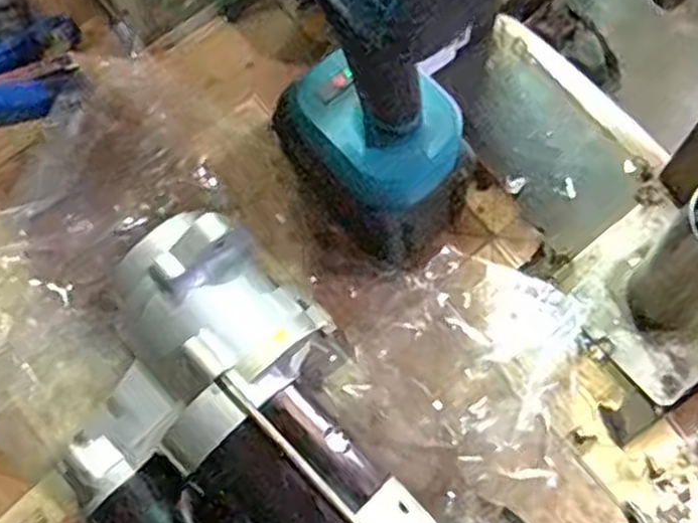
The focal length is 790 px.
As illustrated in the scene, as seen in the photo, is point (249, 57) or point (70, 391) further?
point (249, 57)

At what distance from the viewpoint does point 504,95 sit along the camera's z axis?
598 millimetres

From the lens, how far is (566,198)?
560 millimetres

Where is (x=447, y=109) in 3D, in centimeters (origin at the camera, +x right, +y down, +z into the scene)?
(5.4, -8.2, 43.1)

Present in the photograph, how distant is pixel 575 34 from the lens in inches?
61.22

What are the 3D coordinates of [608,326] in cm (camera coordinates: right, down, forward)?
(17.6, 4.4, 52.3)

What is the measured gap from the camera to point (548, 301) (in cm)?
52.1

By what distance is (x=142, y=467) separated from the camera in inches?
17.49

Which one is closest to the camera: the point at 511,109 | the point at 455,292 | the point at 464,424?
the point at 464,424

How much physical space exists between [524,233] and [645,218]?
89 mm

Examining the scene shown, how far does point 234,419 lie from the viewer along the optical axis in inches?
16.22

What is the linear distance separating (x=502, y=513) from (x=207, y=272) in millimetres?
234

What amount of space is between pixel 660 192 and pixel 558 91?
10.8 centimetres

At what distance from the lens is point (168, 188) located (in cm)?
55.2

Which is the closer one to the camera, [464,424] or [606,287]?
[464,424]

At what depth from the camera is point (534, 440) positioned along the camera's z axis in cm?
49.3

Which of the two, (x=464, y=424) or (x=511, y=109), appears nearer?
(x=464, y=424)

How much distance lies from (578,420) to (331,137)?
0.788ft

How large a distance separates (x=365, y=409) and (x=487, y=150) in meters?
0.208

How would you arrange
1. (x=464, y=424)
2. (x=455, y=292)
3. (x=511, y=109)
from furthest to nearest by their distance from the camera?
1. (x=511, y=109)
2. (x=455, y=292)
3. (x=464, y=424)

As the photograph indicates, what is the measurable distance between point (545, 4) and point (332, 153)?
48.10 inches

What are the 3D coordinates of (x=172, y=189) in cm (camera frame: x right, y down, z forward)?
(-11.9, -4.9, 55.3)

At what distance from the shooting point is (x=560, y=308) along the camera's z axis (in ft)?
1.705
